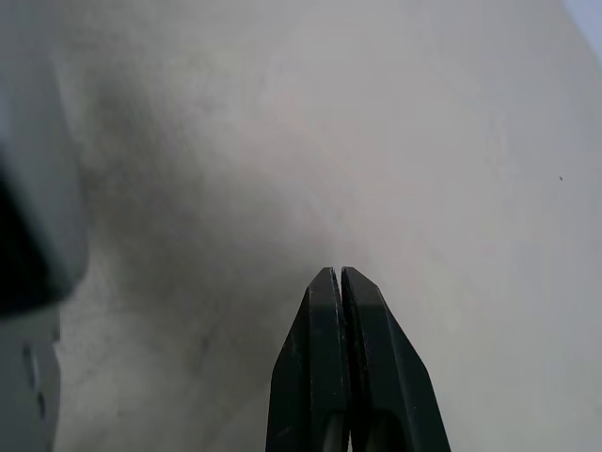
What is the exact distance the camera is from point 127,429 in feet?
0.29

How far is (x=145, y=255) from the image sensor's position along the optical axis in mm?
105

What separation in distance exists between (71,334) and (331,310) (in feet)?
0.21

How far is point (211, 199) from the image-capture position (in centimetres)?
12.2

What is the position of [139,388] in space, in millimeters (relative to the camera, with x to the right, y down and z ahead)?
(-39, 41, 92)

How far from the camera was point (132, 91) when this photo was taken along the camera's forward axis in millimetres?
123

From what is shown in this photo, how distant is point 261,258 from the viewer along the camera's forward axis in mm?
122

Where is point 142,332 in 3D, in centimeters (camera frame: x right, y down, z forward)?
(-4.0, 2.8, 9.7)

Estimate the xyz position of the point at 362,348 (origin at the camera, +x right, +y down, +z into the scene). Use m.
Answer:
(0.012, 0.023, 0.069)

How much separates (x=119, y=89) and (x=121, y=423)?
9.9cm

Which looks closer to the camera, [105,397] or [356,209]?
[105,397]

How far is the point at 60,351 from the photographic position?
8.5 centimetres

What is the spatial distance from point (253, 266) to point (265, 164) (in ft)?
0.14

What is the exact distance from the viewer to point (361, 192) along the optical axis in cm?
15.8

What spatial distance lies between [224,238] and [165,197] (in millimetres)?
22

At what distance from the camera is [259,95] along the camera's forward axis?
151 mm

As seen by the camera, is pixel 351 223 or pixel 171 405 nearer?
pixel 171 405

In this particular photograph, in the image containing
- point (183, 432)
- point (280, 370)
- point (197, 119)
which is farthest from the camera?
point (197, 119)

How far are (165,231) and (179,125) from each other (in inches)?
1.56

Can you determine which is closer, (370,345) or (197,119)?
(370,345)

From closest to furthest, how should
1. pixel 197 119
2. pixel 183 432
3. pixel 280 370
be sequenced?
pixel 280 370 → pixel 183 432 → pixel 197 119

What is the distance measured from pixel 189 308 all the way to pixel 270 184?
0.177ft

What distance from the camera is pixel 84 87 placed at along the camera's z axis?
116mm
